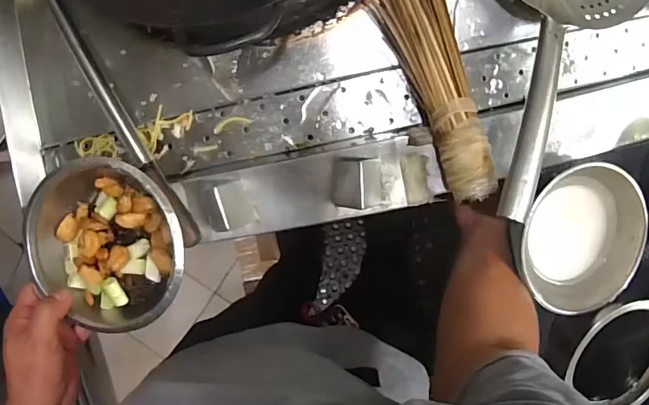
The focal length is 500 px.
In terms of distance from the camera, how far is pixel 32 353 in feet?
1.140

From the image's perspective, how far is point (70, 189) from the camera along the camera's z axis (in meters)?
0.419

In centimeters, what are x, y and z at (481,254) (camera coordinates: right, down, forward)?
(18.0, 6.2, 54.4)

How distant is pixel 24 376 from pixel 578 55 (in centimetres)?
70.3

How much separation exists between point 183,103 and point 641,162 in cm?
60.5

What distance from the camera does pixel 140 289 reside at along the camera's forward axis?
41.2 centimetres

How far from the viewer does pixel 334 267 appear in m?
1.332

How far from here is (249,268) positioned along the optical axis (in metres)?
1.368

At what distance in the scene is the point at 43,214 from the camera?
407 millimetres

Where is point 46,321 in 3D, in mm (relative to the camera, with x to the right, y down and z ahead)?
(-226, 108, 360)

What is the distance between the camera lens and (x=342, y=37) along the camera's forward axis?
0.576 metres

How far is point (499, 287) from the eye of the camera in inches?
19.85

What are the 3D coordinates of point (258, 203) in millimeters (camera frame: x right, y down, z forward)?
(-75, 1, 566)

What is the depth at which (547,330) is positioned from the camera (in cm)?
60.4
